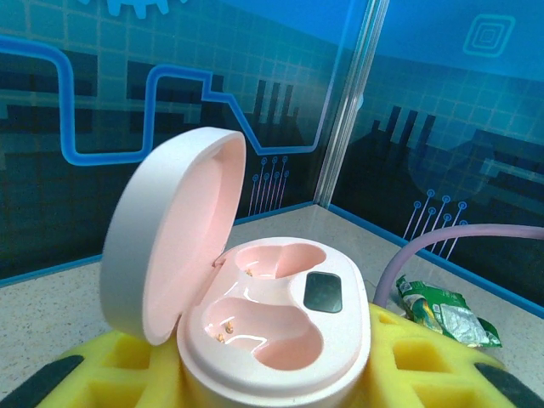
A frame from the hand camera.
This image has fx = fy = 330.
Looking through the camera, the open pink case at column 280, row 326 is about seven centimetres away.
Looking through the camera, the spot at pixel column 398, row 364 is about seven centimetres away.
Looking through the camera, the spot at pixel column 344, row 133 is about ninety centimetres away.
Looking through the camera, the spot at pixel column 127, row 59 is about forty-six centimetres away.
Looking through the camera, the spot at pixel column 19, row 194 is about forty-three centimetres away.
